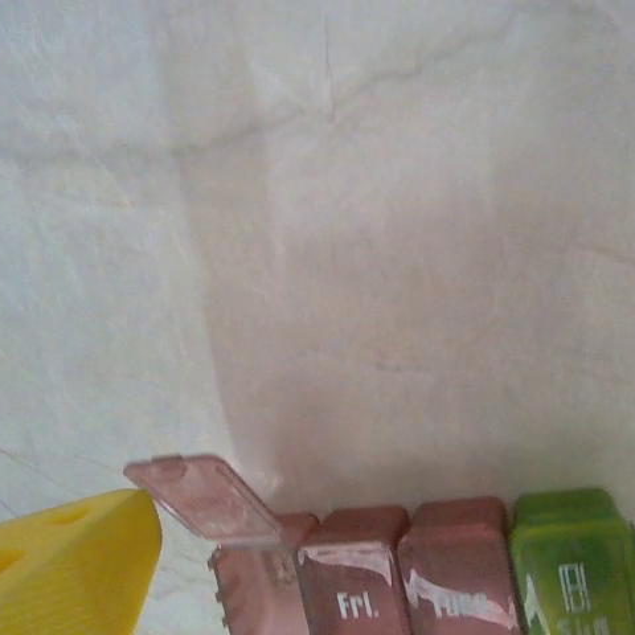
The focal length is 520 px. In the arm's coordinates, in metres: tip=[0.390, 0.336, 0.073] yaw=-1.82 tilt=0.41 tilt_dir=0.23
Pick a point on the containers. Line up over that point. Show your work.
Containers: at (434, 568)
Going straight down, the gripper lands at: (442, 422)
Offset right in the image: about 0.000 m
Offset up in the image: about -0.033 m
Image right, in the arm's axes = (cos(yaw), sin(yaw)) = (cos(-1.82), sin(-1.82)) = (-0.247, -0.969)
Image up, in the arm's axes = (-sin(yaw), cos(yaw)) = (0.969, -0.247)
Move = offset right * image right + offset up * image up = 0.000 * (-0.247, -0.969) + (-0.033) * (0.969, -0.247) = (-0.032, 0.008) m
New position = tip + move = (0.390, 0.336) + (-0.032, 0.008) = (0.358, 0.344) m
Distance to move = sqrt((-0.032)^2 + 0.008^2) = 0.033 m
Lined up to begin with (within 0.02 m)? 0.033 >= 0.02, so no
